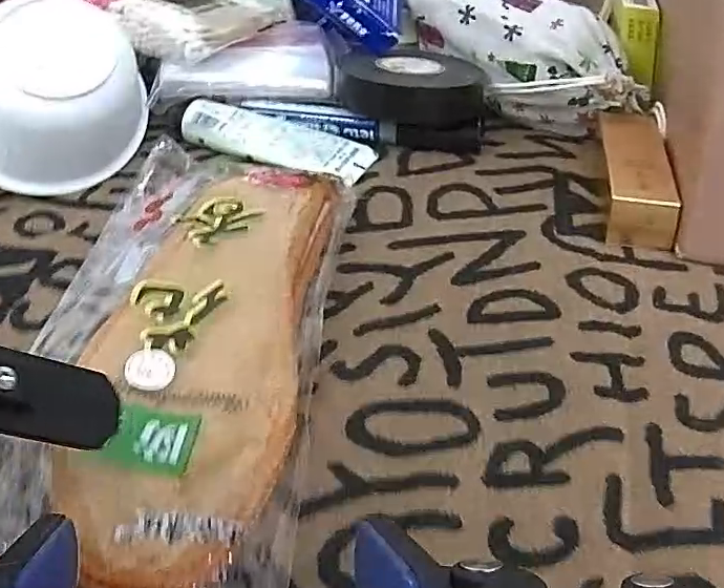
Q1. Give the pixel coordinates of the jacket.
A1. no jacket visible

Q2. Point to the upturned white bowl, then give the depth in mm.
A2. [40, 102], 336 mm

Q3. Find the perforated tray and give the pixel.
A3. perforated tray not visible

Q4. is there a black tape roll here
Answer yes or no.
A4. yes

Q5. Need depth of the small gold box from the camera. I need it in mm.
A5. 325

Q6. Measured from the camera, is the surface at [722, 187] farther than the surface at [623, 70]? Answer yes or no.
A6. no

